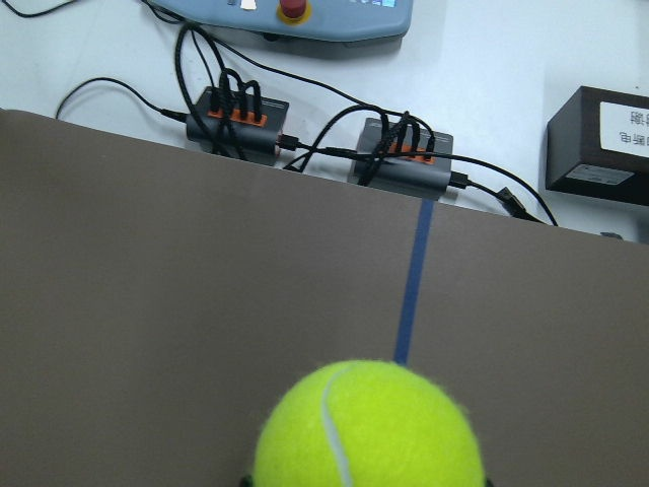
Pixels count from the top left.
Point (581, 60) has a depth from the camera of 52.8 centimetres.
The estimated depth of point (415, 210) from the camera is 37.1 centimetres.
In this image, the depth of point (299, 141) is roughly 49.6 centimetres.
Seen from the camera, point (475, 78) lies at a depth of 52.0 centimetres.
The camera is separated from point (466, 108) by 51.1 centimetres.
